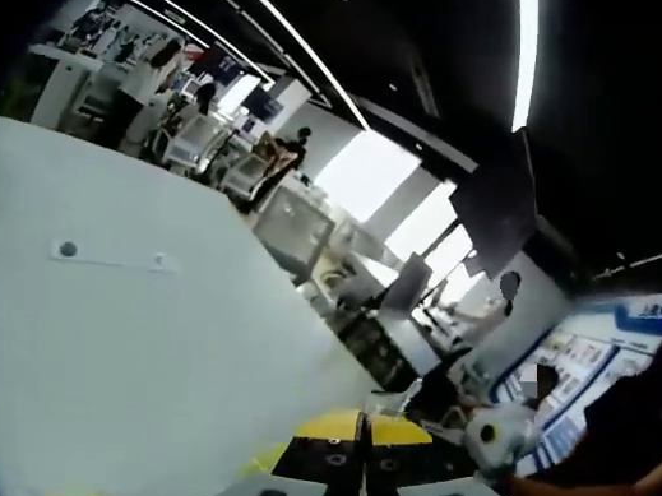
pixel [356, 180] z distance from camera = 5.514 m
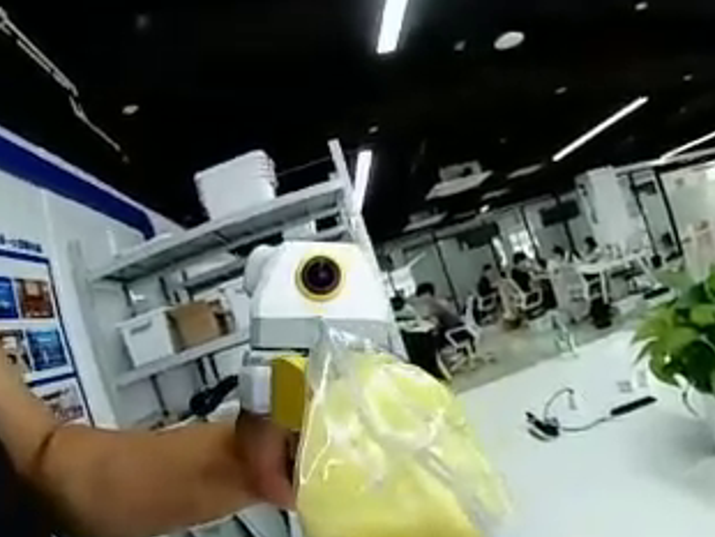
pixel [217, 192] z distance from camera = 2.579 m
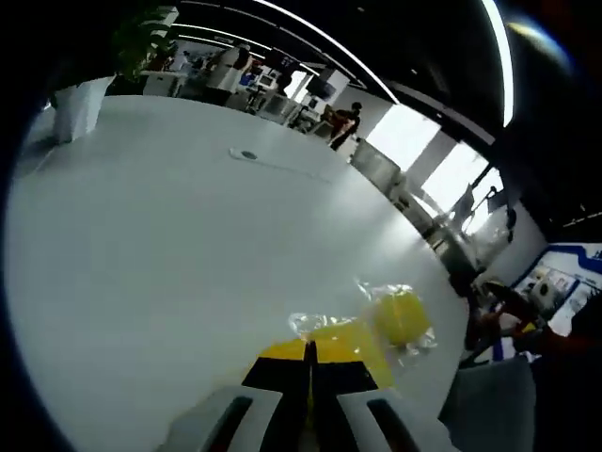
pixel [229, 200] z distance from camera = 0.259 m
